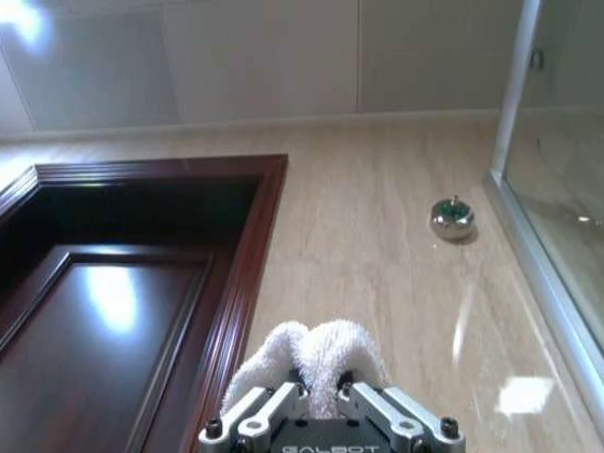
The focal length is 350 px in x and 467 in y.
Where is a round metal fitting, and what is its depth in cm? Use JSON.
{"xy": [452, 217], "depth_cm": 74.5}
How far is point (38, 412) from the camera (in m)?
0.69
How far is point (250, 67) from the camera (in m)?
1.15
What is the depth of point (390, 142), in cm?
105.7
